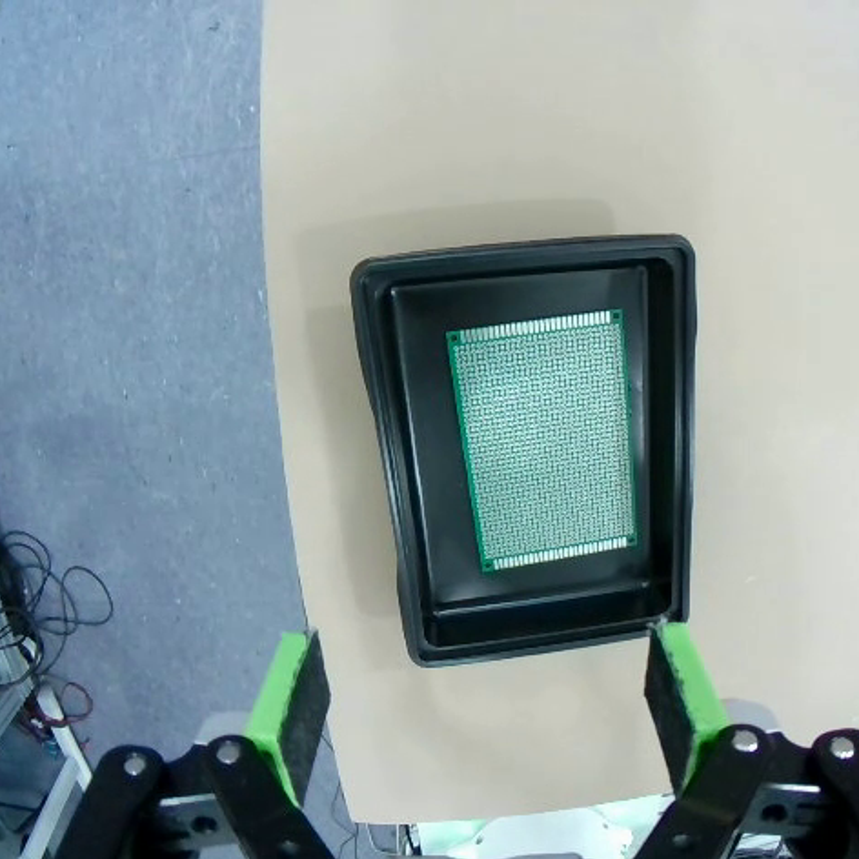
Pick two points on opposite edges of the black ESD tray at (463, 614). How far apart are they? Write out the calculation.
Actual span ≈ 13.1 cm
Edges: (383, 464), (690, 429)
Span in pixels = √((690 - 383)² + (464 - 429)²) = 309 px
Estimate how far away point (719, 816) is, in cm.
7.9
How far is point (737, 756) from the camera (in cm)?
9.0
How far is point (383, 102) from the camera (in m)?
0.25
